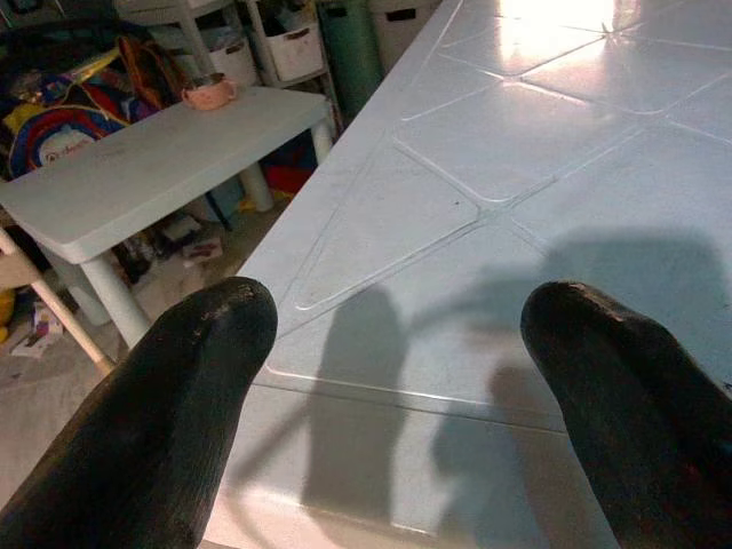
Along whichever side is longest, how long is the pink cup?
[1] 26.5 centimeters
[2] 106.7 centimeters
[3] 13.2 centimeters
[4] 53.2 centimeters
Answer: [3]
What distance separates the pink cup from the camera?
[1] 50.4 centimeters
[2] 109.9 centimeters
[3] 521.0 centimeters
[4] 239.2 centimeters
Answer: [2]
